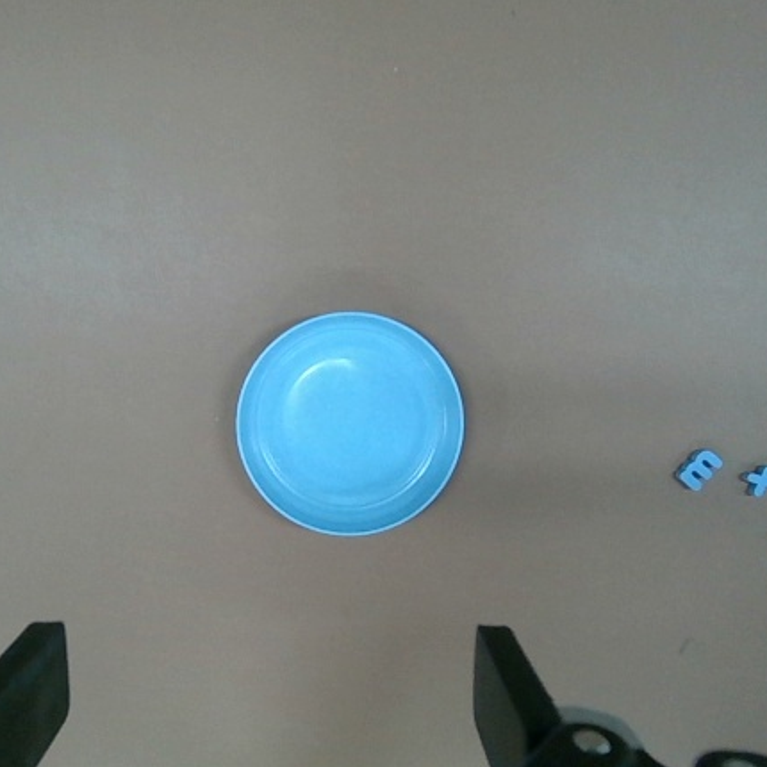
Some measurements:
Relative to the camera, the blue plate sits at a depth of 62.9 centimeters.
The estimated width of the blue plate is 19.8 centimeters.
